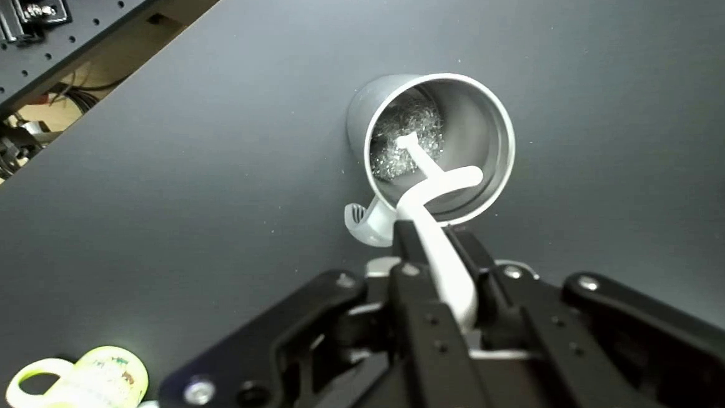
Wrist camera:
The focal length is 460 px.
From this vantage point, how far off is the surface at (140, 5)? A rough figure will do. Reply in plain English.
Maybe 44 centimetres.

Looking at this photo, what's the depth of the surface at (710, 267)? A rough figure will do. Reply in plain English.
Approximately 54 centimetres.

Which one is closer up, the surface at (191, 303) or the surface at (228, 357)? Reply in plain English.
That would be the surface at (228, 357).

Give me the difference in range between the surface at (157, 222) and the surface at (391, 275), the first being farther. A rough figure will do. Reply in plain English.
37 centimetres behind.

